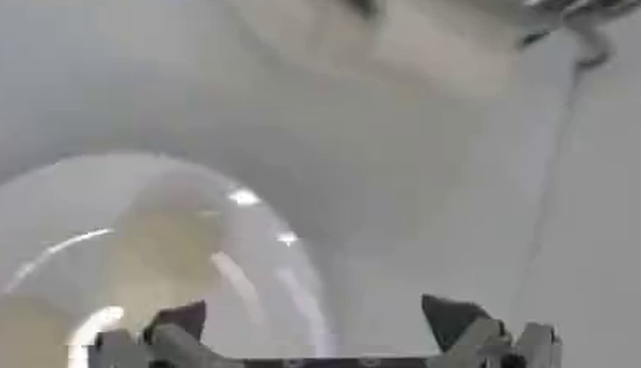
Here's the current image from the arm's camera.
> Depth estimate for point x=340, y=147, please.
468 millimetres
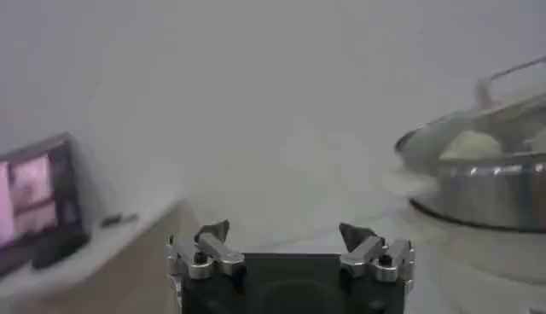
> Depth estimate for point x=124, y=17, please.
518 millimetres
